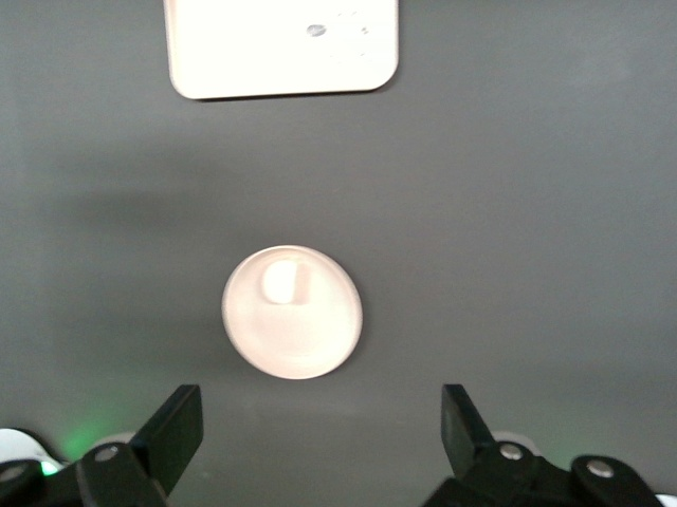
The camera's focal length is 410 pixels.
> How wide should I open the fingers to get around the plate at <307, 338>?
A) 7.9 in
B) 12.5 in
A
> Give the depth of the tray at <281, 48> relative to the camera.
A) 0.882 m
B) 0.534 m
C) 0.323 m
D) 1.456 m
B
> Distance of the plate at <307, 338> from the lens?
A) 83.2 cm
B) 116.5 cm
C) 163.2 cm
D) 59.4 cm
D
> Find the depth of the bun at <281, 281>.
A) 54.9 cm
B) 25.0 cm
A
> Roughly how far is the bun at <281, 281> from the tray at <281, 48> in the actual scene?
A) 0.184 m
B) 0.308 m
B
